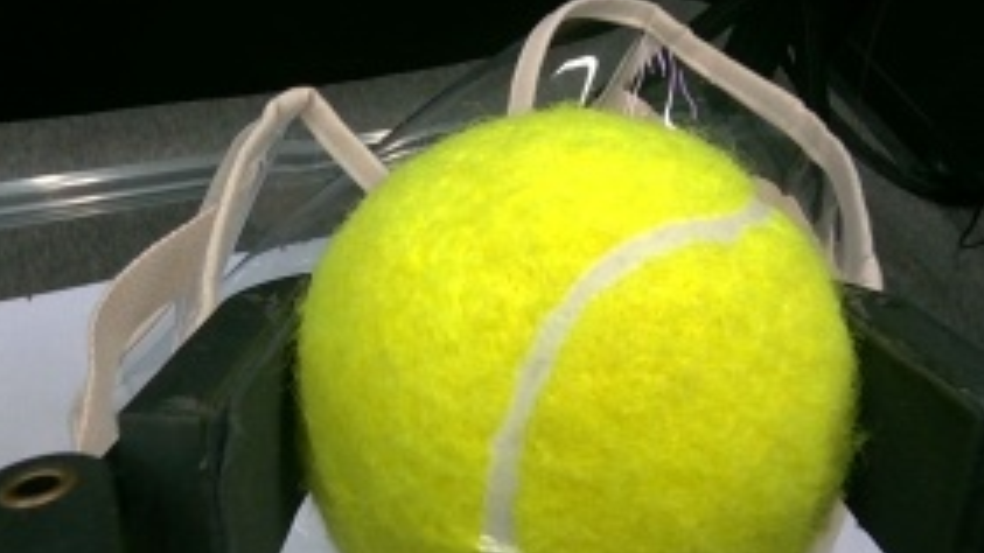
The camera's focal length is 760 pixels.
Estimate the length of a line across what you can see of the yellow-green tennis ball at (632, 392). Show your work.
Actual size: about 6.0 cm
Opposite edges: (299, 392), (852, 392)
Size in pixels = 852 - 299 = 553 px
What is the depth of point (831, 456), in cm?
8.0
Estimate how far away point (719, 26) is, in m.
1.366
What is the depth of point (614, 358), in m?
0.069
